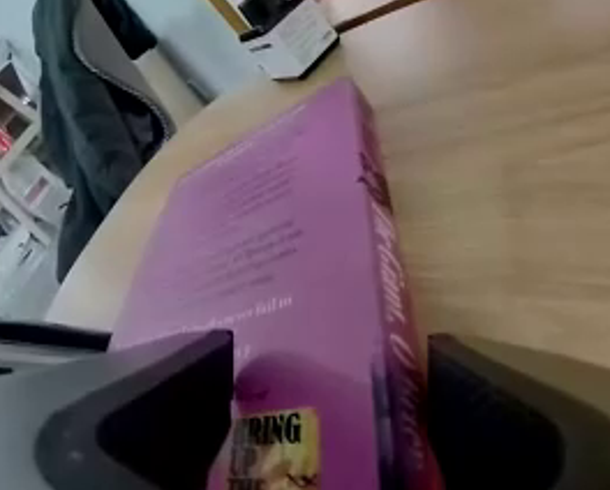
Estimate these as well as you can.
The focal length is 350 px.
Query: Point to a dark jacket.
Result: (75, 52)
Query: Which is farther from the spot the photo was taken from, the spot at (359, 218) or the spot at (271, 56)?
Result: The spot at (271, 56).
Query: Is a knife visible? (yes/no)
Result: No.
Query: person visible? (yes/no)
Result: No.
